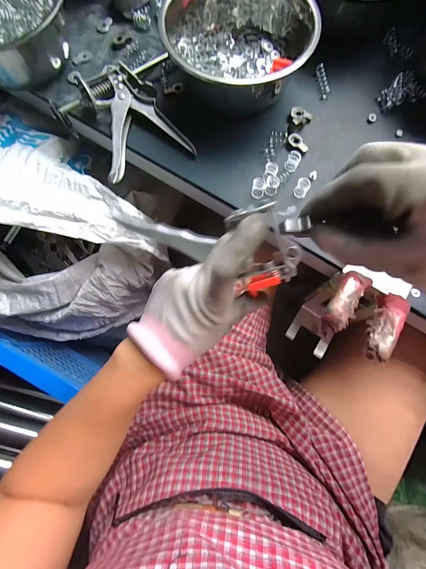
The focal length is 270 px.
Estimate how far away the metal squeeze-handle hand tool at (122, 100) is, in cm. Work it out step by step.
Edge pixels: (49, 100), (196, 154)
True span parallel to the image plane ≈ 20.1 cm
Span in pixels = sqrt((196 - 49)^2 + (154 - 100)^2) = 157 px
Depth = focal length * true span / span in pixels = 270 * 20.1 / 157 = 34.6 cm
